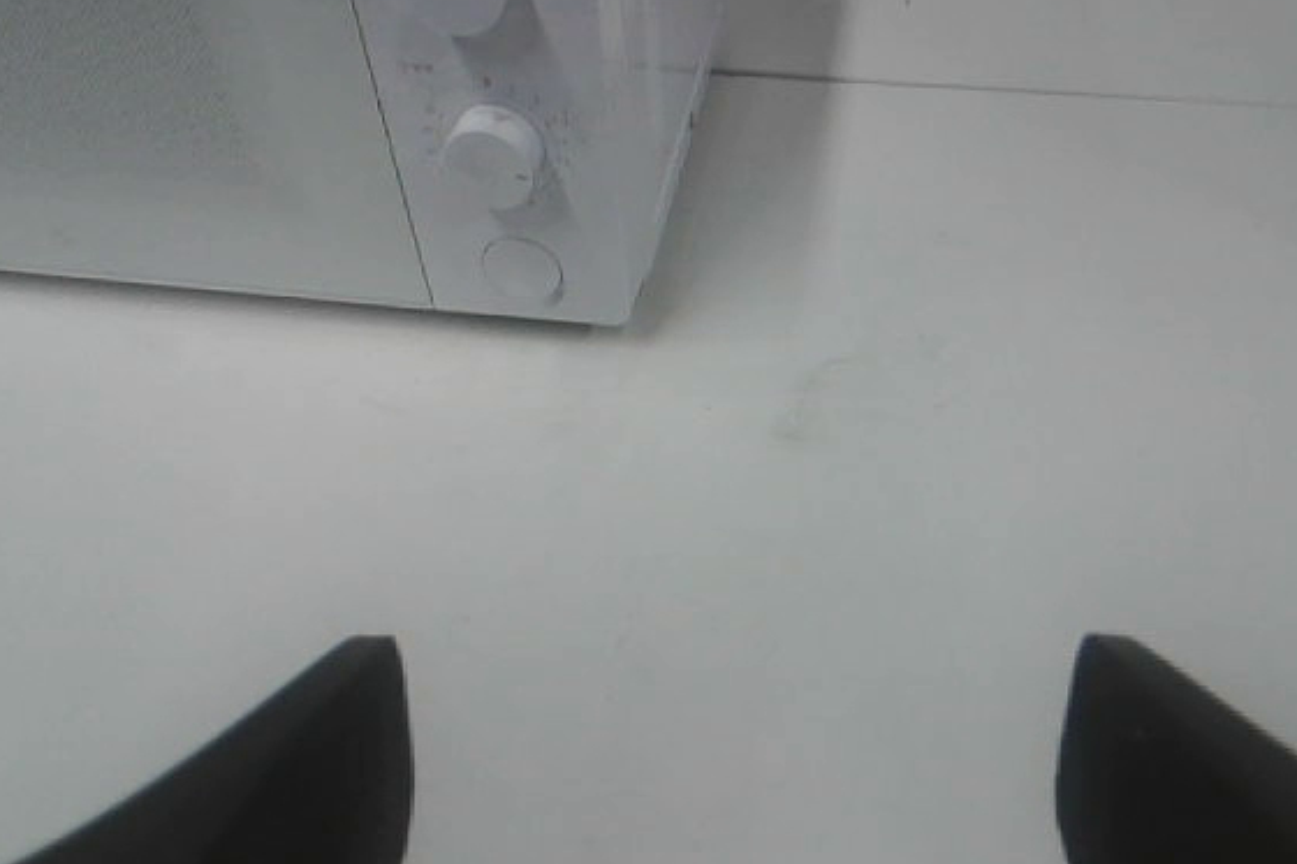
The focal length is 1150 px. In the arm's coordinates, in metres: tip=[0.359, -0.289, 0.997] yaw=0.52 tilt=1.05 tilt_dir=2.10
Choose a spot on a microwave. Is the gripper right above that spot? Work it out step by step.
Microwave: at (336, 96)
Where the gripper would land: below the picture
Error right in the picture: about -0.151 m
Error up in the picture: about 0.341 m
Picture right, in the arm's axes = (cos(yaw), sin(yaw)) = (cos(0.52), sin(0.52)) = (0.868, 0.497)
Picture up, in the arm's axes = (-sin(yaw), cos(yaw)) = (-0.497, 0.868)
Move = error right * picture right + error up * picture up = -0.151 * (0.868, 0.497) + 0.341 * (-0.497, 0.868) = (-0.301, 0.221) m
Goal = tip + move = (0.359, -0.289) + (-0.301, 0.221) = (0.058, -0.068) m
Distance to move = sqrt((-0.301)^2 + 0.221^2) = 0.373 m
Lined up (within 0.02 m)? 0.373 >= 0.02, so no
